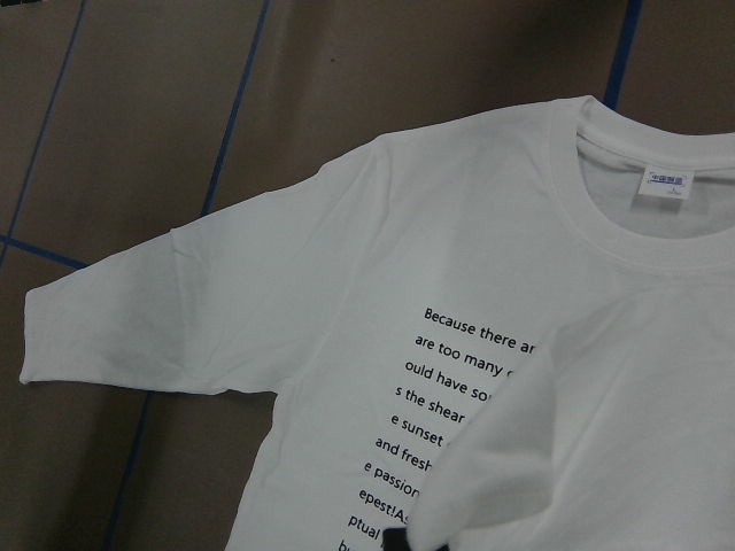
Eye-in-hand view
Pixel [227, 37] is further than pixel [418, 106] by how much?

Relative to the camera, pixel [227, 37] is deeper than pixel [418, 106] by 0.149 meters.

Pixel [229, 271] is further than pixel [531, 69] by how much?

Relative to the camera, pixel [229, 271] is deeper than pixel [531, 69] by 0.121 meters.

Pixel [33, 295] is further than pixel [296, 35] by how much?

Relative to the camera, pixel [33, 295] is deeper than pixel [296, 35] by 0.152 meters.

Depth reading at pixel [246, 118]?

The depth of pixel [246, 118] is 0.594 meters.

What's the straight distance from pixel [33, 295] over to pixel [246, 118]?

The real-world distance between pixel [33, 295] and pixel [246, 118] is approximately 0.408 meters.

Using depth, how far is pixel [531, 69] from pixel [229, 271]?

From pixel [531, 69] to pixel [229, 271] it is 0.349 meters.

